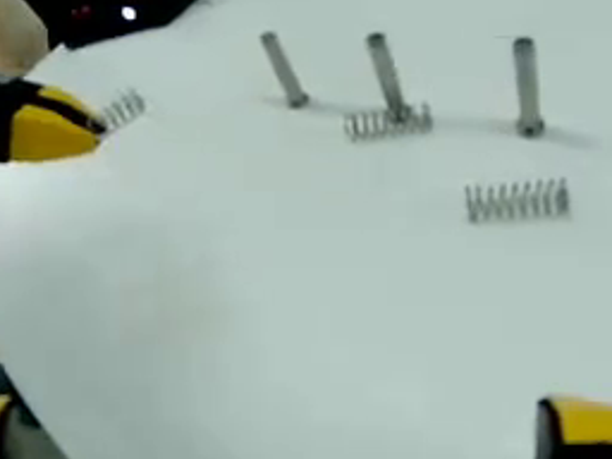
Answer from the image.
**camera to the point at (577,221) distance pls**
About 21.4 centimetres.

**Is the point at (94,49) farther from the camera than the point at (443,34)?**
Yep.

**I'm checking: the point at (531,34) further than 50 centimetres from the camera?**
Nope.

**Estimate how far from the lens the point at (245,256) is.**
About 27.4 centimetres.

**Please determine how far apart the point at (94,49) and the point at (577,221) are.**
About 61.9 centimetres.

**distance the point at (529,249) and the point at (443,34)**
About 20.0 centimetres.

